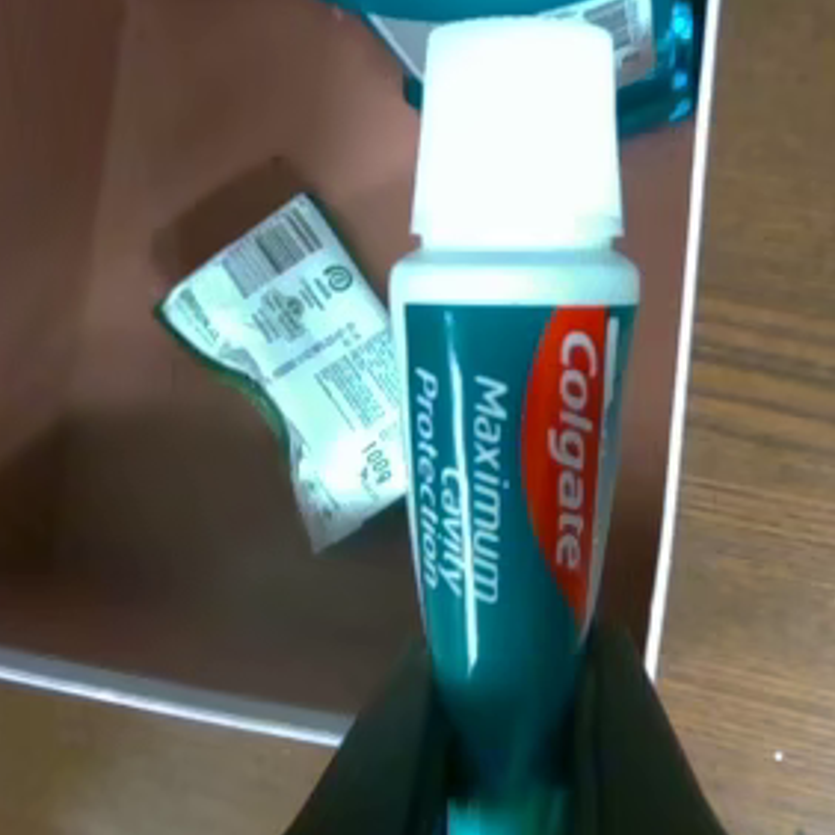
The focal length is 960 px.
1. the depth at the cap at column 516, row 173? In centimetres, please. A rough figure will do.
Approximately 7 centimetres.
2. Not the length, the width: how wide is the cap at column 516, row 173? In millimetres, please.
Approximately 15 millimetres.
